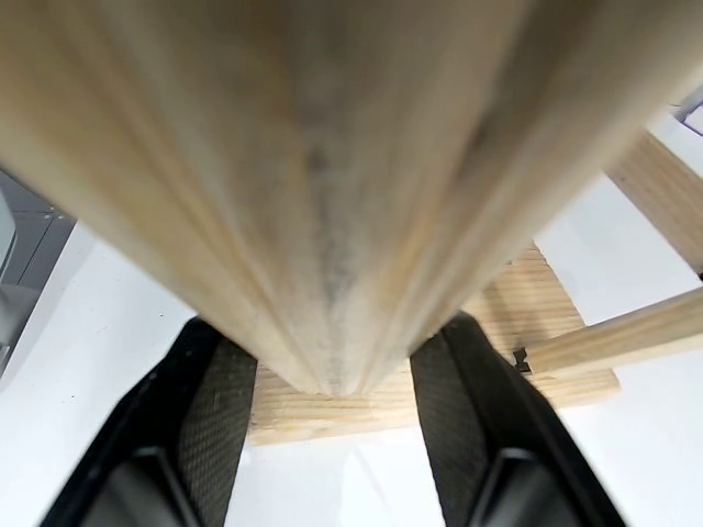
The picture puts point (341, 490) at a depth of 16.5 cm.
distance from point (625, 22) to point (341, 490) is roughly 18.7 cm
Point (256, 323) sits 6.5 cm from the camera.
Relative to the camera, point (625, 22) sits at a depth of 3.0 cm.
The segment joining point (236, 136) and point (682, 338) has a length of 17.1 cm.
